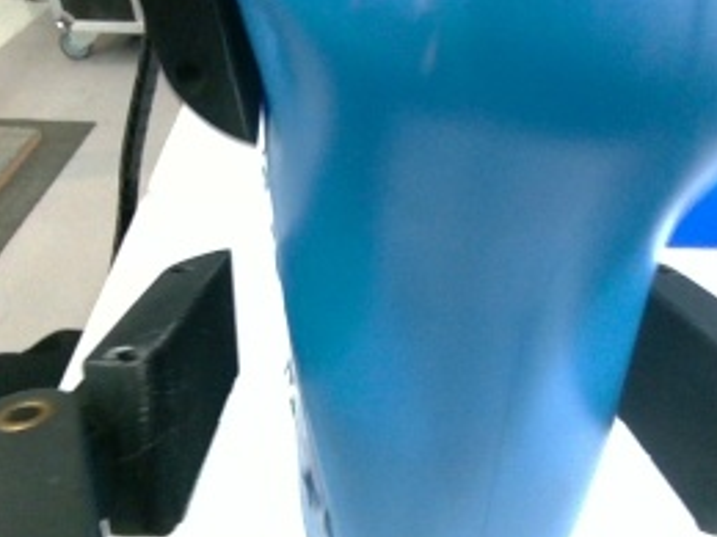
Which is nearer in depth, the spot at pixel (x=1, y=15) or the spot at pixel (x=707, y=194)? The spot at pixel (x=707, y=194).
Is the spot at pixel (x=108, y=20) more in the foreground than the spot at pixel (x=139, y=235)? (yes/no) No.
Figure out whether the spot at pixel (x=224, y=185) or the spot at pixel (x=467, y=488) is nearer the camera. The spot at pixel (x=467, y=488).
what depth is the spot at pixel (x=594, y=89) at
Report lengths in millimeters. Approx. 47 mm.
